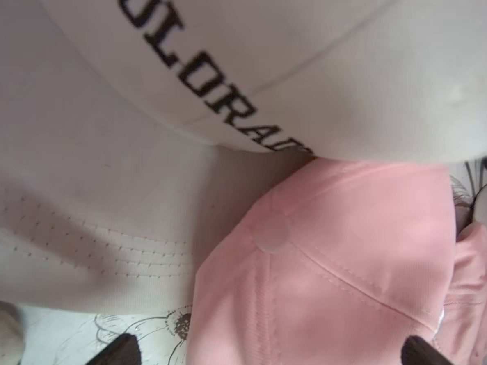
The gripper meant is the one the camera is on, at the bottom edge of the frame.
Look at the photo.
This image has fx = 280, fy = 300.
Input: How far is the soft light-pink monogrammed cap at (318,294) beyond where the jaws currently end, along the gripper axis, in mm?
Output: around 27 mm
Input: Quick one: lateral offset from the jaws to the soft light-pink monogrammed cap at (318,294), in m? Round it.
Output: 0.02 m to the right
